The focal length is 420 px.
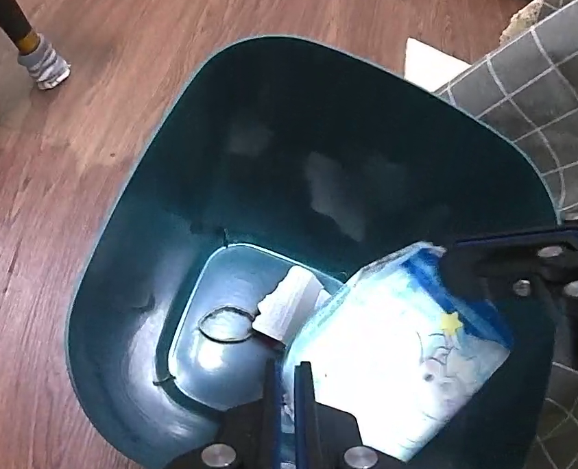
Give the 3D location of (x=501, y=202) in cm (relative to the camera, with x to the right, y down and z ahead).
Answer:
(13.9, -2.3, 25.2)

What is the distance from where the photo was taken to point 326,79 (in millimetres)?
234

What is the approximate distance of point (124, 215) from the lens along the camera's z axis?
172 mm

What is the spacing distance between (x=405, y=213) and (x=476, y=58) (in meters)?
0.55

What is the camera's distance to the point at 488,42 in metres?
0.72

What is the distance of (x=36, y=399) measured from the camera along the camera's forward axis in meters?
0.36

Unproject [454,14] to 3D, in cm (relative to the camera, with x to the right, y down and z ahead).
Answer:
(33.6, -45.8, 73.0)

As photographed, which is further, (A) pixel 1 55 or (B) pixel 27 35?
(A) pixel 1 55

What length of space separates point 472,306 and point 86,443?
395mm

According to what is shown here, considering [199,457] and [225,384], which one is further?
[225,384]

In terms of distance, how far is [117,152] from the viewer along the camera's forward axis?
47.4 centimetres

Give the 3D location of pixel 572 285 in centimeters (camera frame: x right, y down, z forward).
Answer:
(5.9, 0.9, 7.3)

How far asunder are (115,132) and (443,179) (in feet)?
1.29

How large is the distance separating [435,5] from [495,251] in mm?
799

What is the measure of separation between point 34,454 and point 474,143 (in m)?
0.48

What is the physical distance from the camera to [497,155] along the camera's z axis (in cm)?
23.2

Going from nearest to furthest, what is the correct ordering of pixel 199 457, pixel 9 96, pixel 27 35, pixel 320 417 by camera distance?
1. pixel 199 457
2. pixel 320 417
3. pixel 27 35
4. pixel 9 96

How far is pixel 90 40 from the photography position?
1.725ft

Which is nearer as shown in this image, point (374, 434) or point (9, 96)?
point (374, 434)

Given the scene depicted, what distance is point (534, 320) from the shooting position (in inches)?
8.02

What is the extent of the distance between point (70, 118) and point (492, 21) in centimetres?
83.9

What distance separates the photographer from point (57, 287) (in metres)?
0.41

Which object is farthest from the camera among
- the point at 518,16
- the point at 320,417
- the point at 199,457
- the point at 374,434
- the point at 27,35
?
the point at 27,35
